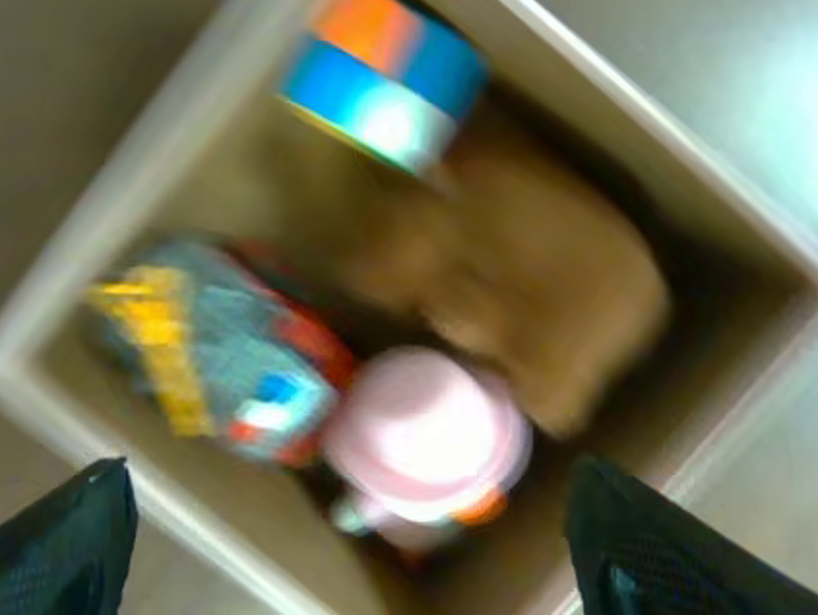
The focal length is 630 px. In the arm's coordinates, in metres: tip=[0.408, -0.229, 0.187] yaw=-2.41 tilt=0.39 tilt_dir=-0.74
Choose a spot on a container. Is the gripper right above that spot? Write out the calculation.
Container: at (225, 169)
Going straight down, the gripper lands at: (371, 313)
Gap right in the picture: about -0.067 m
Gap up in the picture: about 0.064 m
Picture right, in the arm's axes = (cos(yaw), sin(yaw)) = (cos(-2.41), sin(-2.41)) = (-0.744, -0.668)
Picture up, in the arm's axes = (-sin(yaw), cos(yaw)) = (0.668, -0.744)
Move = gap right * picture right + gap up * picture up = -0.067 * (-0.744, -0.668) + 0.064 * (0.668, -0.744) = (0.093, -0.003) m
Goal = tip + move = (0.408, -0.229) + (0.093, -0.003) = (0.501, -0.232) m
Length of the move = sqrt(0.093^2 + (-0.003)^2) = 0.093 m
Lined up (within 0.02 m)? 0.093 >= 0.02, so no
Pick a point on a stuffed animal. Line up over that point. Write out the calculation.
Stuffed animal: at (504, 255)
Going straight down, the gripper lands at: (371, 313)
Gap right in the picture: about 0.046 m
Gap up in the picture: about 0.030 m
Picture right, in the arm's axes = (cos(yaw), sin(yaw)) = (cos(-2.41), sin(-2.41)) = (-0.744, -0.668)
Picture up, in the arm's axes = (-sin(yaw), cos(yaw)) = (0.668, -0.744)
Move = gap right * picture right + gap up * picture up = 0.046 * (-0.744, -0.668) + 0.030 * (0.668, -0.744) = (-0.014, -0.053) m
Goal = tip + move = (0.408, -0.229) + (-0.014, -0.053) = (0.394, -0.282) m
Length of the move = sqrt((-0.014)^2 + (-0.053)^2) = 0.055 m
Already lined up (within 0.02 m)? 0.055 >= 0.02, so no
